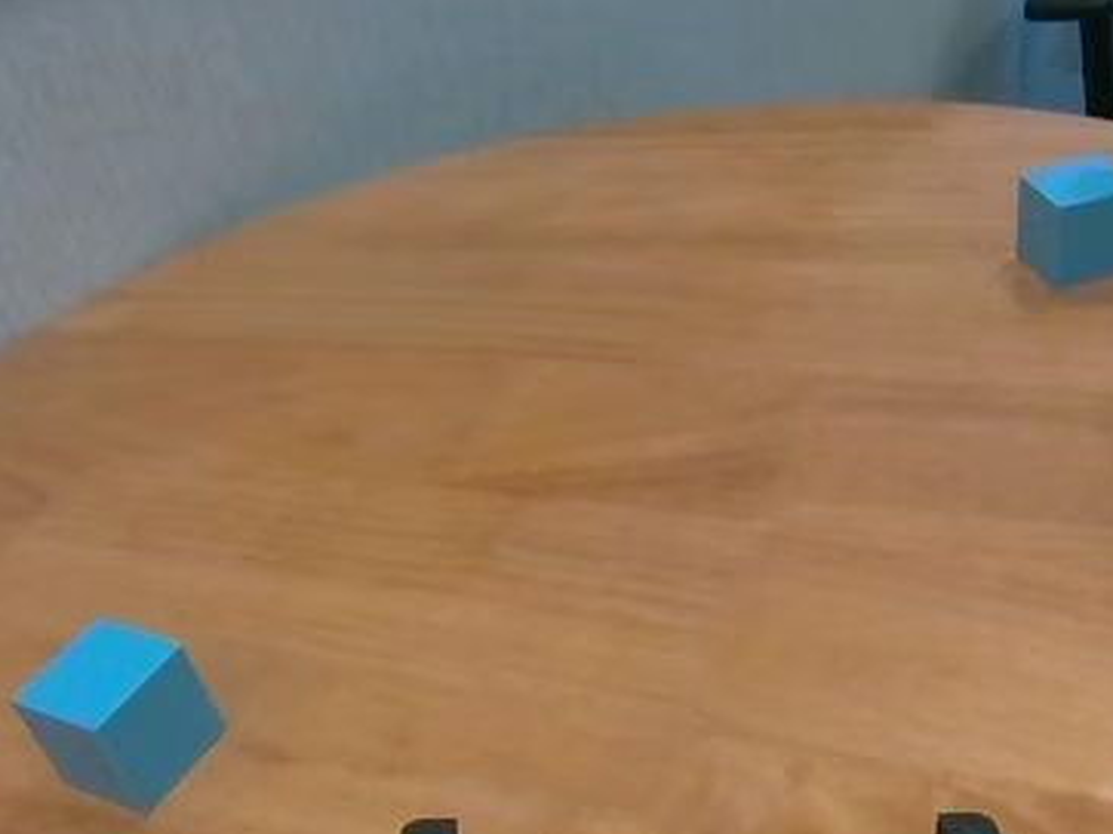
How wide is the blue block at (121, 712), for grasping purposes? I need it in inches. 1.7 inches.
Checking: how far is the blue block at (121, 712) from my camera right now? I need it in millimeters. 278 millimeters.
